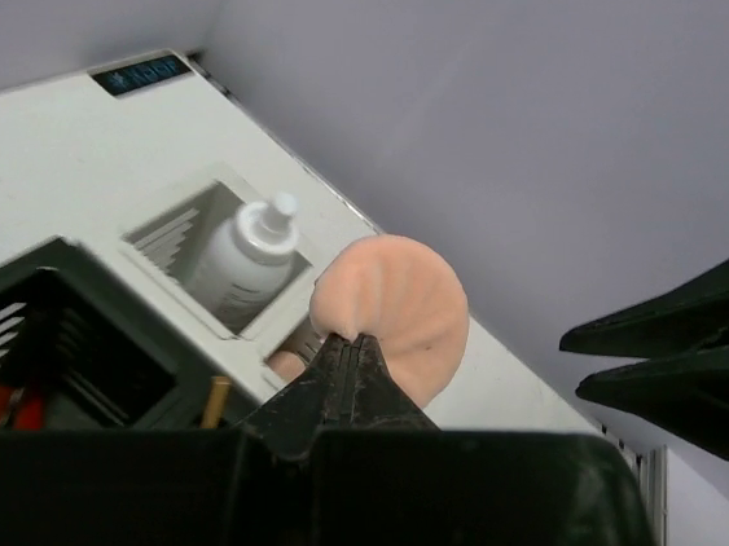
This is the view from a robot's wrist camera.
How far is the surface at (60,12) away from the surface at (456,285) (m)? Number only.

0.42

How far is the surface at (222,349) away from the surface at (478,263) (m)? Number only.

0.41

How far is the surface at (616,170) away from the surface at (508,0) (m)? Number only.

0.19

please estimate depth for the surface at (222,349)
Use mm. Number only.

242

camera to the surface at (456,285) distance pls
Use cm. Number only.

15

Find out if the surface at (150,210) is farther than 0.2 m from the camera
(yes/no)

Yes.

